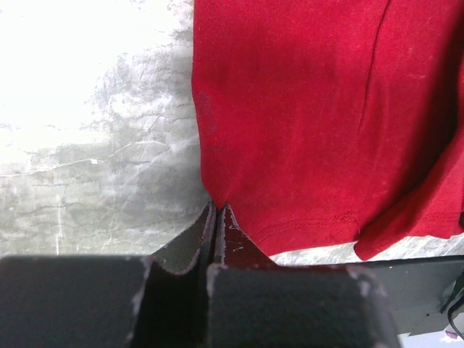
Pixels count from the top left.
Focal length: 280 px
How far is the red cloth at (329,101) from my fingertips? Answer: about 8.2 centimeters
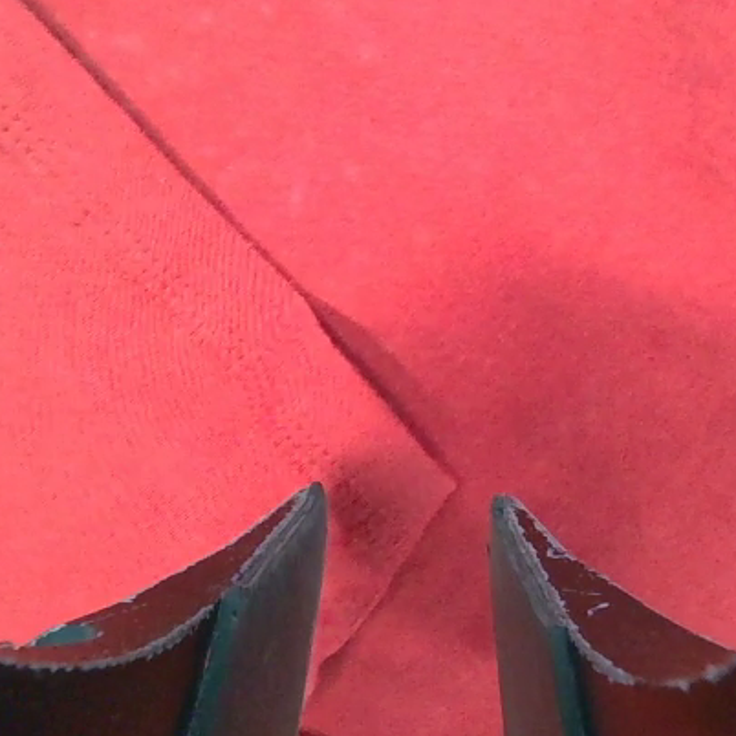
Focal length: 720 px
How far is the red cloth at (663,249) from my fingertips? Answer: about 8.3 centimeters
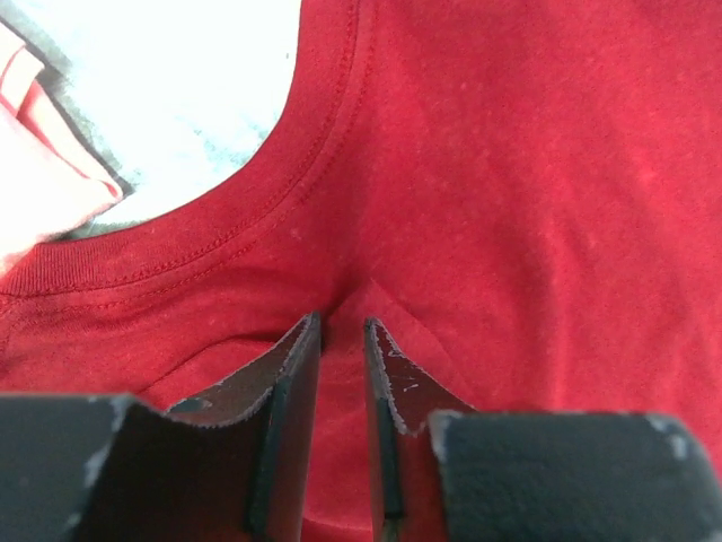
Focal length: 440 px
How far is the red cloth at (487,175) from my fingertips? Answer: about 8.6 centimeters
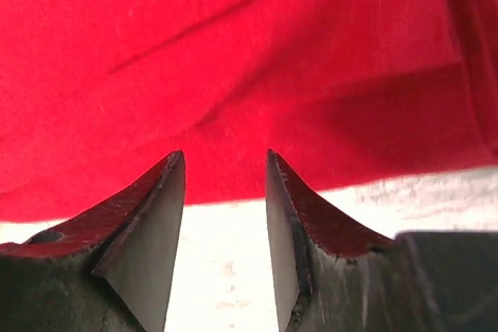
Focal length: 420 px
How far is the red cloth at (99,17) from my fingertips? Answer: about 11.3 centimeters
